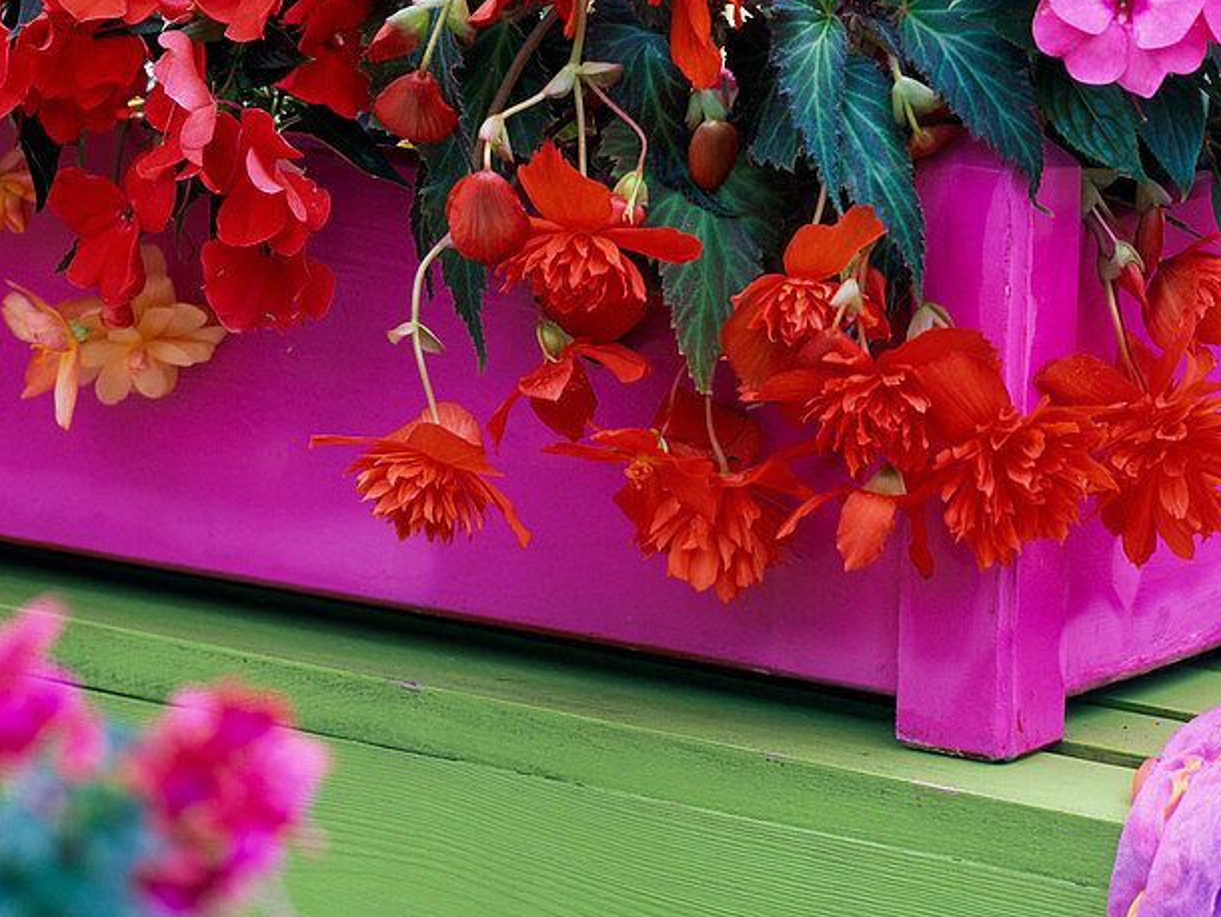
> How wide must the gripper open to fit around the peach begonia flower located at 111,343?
~0.2 feet
